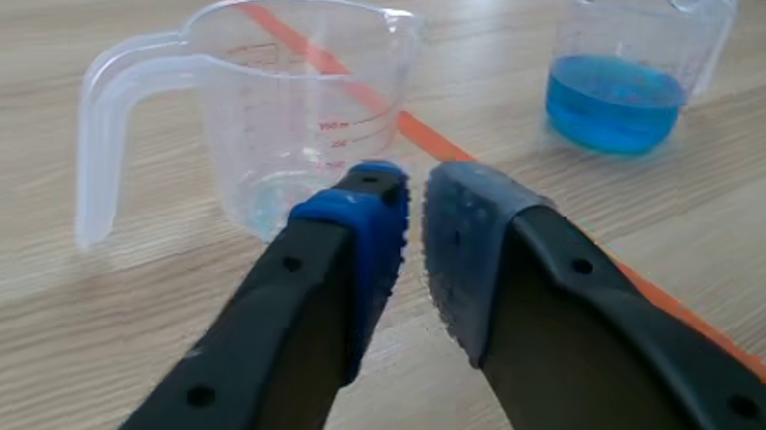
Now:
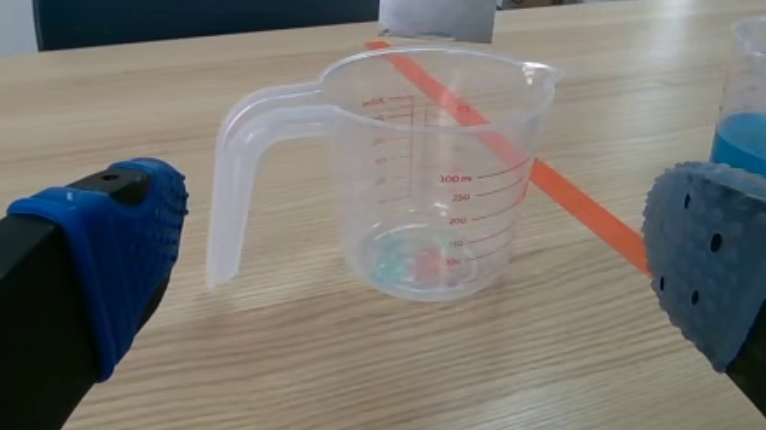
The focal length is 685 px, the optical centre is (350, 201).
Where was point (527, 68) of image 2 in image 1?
[389, 15]
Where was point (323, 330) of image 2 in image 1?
[205, 281]
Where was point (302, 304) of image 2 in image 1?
[180, 257]
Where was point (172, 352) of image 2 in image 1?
[50, 318]
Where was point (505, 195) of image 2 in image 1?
[375, 138]
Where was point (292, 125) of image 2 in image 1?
[162, 77]
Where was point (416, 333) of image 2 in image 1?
hidden
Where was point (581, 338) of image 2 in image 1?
hidden
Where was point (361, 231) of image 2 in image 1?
[237, 181]
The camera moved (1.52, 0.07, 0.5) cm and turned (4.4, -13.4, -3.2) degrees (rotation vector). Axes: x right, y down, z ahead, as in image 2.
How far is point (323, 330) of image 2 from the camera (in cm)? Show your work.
Match in image 1: (205, 281)
Lens distortion: small
With the camera's turn undone = (205, 281) rotated by (-4.4, 13.4, 3.2) degrees = (361, 329)
Disparity in x = 361 - 323 = 38 px
Pixels from centre = 361 - 350 = 11 px
Depth = (focal length · move right - pixels from centre · move ahead) / disparity = (685 · 1.52 - 11 · 0.5) / 38 = (1041.2 - 5.5) / 38 = 1035.7 / 38 = 27.3 cm
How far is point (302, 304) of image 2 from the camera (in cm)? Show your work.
Match in image 1: (180, 257)
Lens distortion: small
With the camera's turn undone = (180, 257) rotated by (-4.4, 13.4, 3.2) degrees = (339, 303)
Disparity in x = 339 - 302 = 37 px
Pixels from centre = 339 - 350 = -11 px
Depth = (focal length · move right - pixels from centre · move ahead) / disparity = (685 · 1.52 - (-11) · 0.5) / 37 = (1041.2 - (-5.5)) / 37 = 1046.7 / 37 = 28.3 cm
